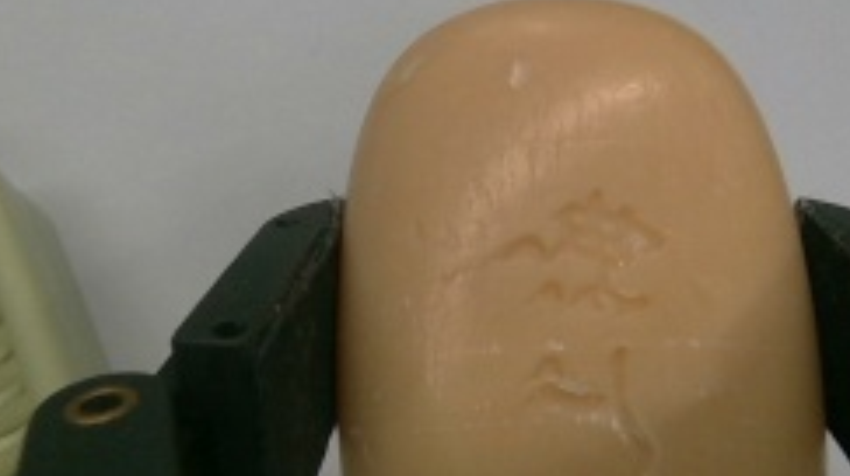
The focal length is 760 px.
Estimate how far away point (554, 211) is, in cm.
7.8
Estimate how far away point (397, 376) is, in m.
0.08
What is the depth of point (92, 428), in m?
0.06
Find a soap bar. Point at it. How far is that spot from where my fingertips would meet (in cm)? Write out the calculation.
Where the fingertips would meet: at (558, 253), depth ≈ 11.2 cm
Soap bar: at (585, 418), depth ≈ 7.3 cm
Ahead = object depth - fingertip depth = 7.3 - 11.2 = -3.9 cm
Right of the fingertips ≈ -0.1 cm
Down from the fingertips ≈ 1.4 cm
Total distance = √(ahead² + right² + down²) = √((-3.9)² + (-0.1)² + 1.4²) = 4.1 cm
